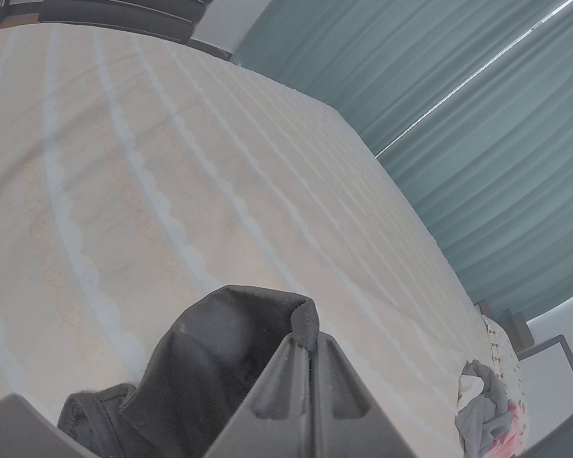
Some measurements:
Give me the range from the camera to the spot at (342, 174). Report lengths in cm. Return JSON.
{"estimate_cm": 51.4}

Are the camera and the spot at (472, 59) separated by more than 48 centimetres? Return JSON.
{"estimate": true}

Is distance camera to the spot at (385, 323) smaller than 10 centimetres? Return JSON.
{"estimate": false}

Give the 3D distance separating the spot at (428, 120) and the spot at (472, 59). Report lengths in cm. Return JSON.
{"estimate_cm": 50.4}

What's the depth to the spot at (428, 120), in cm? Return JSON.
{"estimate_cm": 103.6}

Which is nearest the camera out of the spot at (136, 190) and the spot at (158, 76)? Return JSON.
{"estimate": "spot at (136, 190)"}

